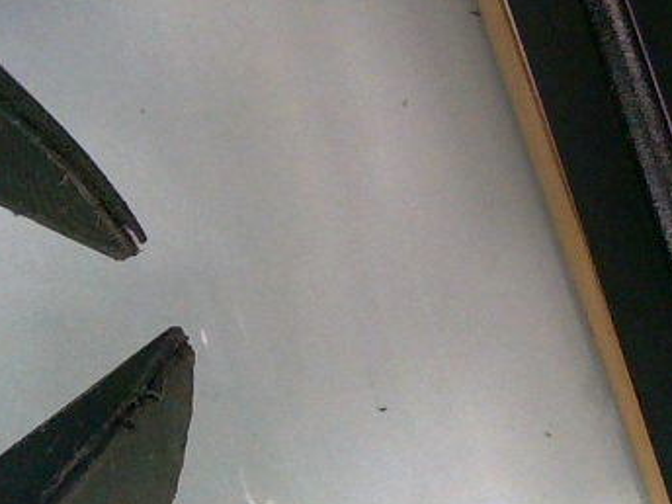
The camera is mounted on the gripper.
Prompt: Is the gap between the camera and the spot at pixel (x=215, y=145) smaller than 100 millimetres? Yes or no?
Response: no

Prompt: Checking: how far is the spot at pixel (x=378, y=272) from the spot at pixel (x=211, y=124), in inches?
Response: I get 2.7 inches.

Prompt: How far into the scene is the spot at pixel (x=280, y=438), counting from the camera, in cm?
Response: Estimated at 22.6 centimetres.

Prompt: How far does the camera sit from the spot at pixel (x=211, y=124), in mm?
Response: Its depth is about 234 millimetres.

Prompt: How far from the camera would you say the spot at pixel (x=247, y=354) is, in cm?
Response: Its depth is about 22.7 centimetres.

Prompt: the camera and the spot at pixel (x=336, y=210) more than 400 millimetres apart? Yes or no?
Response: no

